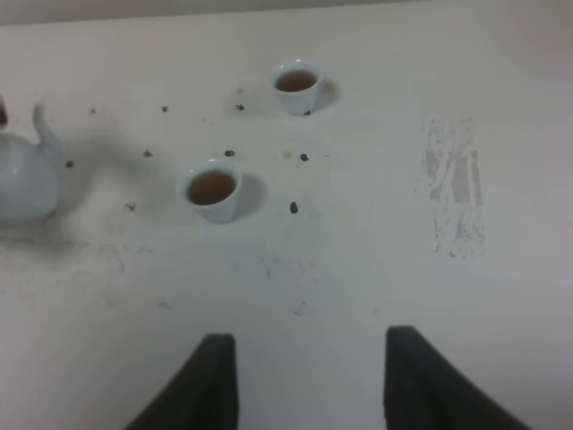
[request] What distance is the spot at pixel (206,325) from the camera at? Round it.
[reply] 42 centimeters
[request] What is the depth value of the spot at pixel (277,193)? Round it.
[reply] 50 centimeters
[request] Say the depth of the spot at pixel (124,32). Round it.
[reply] 75 centimeters
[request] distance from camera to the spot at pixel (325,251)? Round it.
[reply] 45 centimeters
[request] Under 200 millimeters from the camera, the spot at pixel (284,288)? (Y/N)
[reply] N
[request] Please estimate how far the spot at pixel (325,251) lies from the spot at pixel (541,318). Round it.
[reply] 17 centimeters
